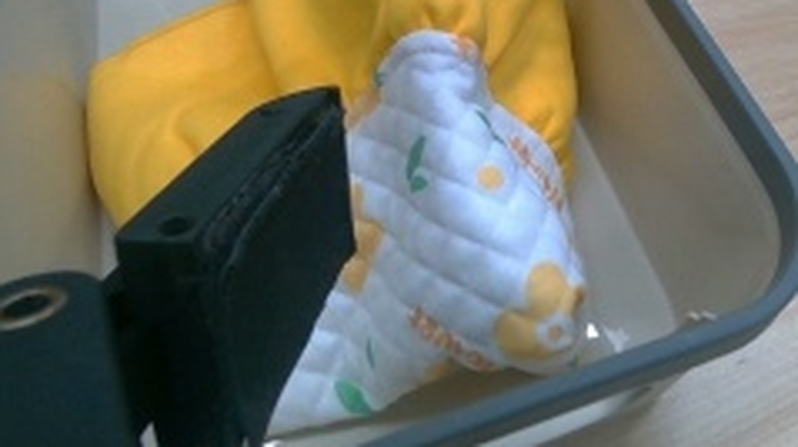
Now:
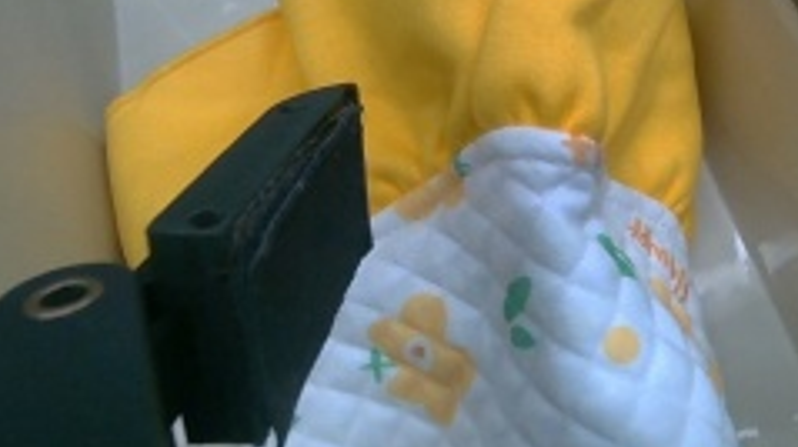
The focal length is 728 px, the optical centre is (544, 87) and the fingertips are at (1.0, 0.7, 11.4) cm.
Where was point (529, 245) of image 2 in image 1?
[425, 114]
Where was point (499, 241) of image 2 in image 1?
[404, 121]
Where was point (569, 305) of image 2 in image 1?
[452, 148]
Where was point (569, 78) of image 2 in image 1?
out of view
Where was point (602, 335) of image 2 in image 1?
[476, 169]
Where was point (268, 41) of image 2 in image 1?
[232, 20]
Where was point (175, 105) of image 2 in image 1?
[150, 66]
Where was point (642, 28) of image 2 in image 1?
out of view
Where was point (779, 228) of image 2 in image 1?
[645, 187]
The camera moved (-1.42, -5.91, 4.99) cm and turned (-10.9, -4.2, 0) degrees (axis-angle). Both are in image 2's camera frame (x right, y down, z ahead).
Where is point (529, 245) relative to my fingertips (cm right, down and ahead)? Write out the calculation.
Same point in image 1: (425, 114)
Lens distortion: small
Corrected for the turn = (425, 114) rotated by (10.9, 4.2, 0) degrees = (478, -25)
Disparity in y = -25 − 245 = -270 px
Pixels from centre = -25 − 87 = -112 px
Depth = (focal length × move down − pixels from centre × move ahead) / disparity = (728 × (-5.91) − (-112) × 4.99) / (-270) = (-4302.48 − (-558.88)) / (-270) = -3743.6 / (-270) = 13.9 cm
Right of the camera = (x − centre x) × depth / focal length = (529 − 544) × 13.9 / 728 = -0.3 cm
Down from the camera = (y − centre y) × depth / focal length = (245 − 87) × 13.9 / 728 = 3.0 cm
Offset = (right, down, depth) − fingertips = (-0.3, 3.0, 13.9) − (1.0, 0.7, 11.4) = (-1.3, 2.3, 2.5) cm
Between the fingers? no
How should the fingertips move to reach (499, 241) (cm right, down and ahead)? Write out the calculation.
Same point in image 1: (404, 121)
Lens distortion: small
Corrected for the turn = (404, 121) rotated by (10.9, 4.2, 0) degrees = (458, -18)
Disparity in y = -18 − 241 = -259 px
Pixels from centre = -18 − 87 = -105 px
Depth = (focal length × move down − pixels from centre × move ahead) / disparity = (728 × (-5.91) − (-105) × 4.99) / (-259) = (-4302.48 − (-523.95)) / (-259) = -3778.53 / (-259) = 14.6 cm
Right of the camera = (x − centre x) × depth / focal length = (499 − 544) × 14.6 / 728 = -0.9 cm
Down from the camera = (y − centre y) × depth / focal length = (241 − 87) × 14.6 / 728 = 3.1 cm
Offset = (right, down, depth) − fingertips = (-0.9, 3.1, 14.6) − (1.0, 0.7, 11.4) = (-1.9, 2.4, 3.2) cm
Between the fingers? no
